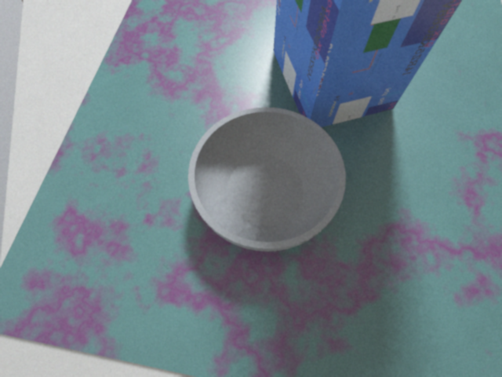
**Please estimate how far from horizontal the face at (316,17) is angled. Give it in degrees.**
about 90°

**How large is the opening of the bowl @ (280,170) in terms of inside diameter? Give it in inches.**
about 5 in

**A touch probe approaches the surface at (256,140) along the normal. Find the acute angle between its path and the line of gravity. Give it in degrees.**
about 42°

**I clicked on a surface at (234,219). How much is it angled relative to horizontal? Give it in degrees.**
about 33°

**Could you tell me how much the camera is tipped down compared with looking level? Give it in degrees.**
about 66°

